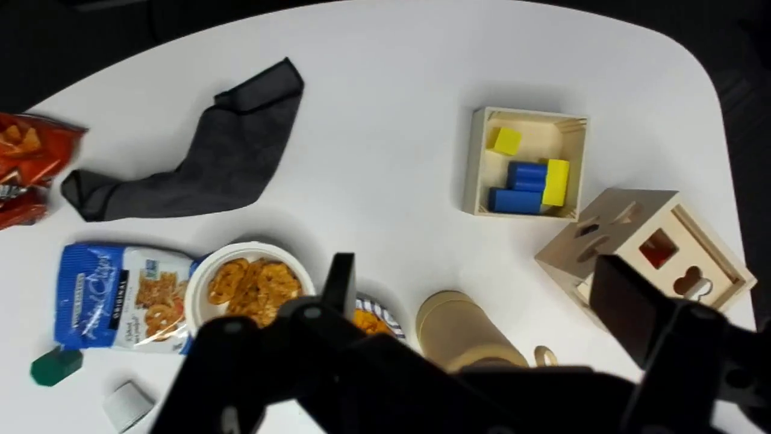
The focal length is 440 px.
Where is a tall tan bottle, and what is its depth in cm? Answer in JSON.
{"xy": [464, 331], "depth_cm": 48.6}
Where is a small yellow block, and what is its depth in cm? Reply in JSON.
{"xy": [507, 141], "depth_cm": 56.4}
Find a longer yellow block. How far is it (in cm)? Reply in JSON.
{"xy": [555, 183], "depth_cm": 57.2}
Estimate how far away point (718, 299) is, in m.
0.497
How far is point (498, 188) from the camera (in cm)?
59.4
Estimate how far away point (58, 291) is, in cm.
55.4
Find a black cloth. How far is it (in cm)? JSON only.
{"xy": [235, 145], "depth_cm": 55.0}
